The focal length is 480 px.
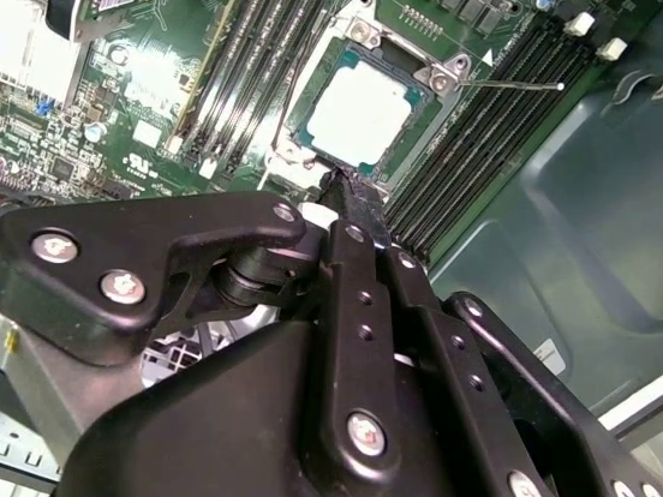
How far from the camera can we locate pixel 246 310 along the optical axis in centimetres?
11.5

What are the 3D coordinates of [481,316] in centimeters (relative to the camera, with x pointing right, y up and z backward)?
(3.8, -1.7, -12.3)

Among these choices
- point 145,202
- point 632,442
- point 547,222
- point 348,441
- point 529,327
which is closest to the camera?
point 348,441

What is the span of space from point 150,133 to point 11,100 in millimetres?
75

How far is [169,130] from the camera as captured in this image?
25.4cm

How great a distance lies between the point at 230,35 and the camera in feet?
0.732

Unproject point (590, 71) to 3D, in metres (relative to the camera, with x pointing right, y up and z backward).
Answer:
(0.127, 0.087, -0.235)

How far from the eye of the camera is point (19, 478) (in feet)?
0.948

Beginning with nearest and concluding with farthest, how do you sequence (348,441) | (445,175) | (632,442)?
(348,441), (632,442), (445,175)

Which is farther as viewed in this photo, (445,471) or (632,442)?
(632,442)

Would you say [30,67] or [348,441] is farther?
[30,67]

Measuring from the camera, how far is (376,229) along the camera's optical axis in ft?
0.476

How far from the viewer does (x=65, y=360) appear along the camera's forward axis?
0.069 metres

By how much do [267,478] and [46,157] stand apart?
26.6cm

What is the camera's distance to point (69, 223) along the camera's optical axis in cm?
7.7

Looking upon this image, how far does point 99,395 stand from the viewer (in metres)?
0.067

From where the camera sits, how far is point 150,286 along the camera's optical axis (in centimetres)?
7.5

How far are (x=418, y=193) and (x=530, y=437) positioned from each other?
182mm

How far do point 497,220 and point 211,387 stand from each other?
22.8cm

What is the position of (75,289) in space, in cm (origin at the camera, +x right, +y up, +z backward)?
(-3.7, -0.6, -6.7)

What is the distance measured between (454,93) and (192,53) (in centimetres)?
13.3

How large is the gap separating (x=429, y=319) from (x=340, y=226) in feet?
0.121

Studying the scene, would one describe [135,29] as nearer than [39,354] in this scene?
No
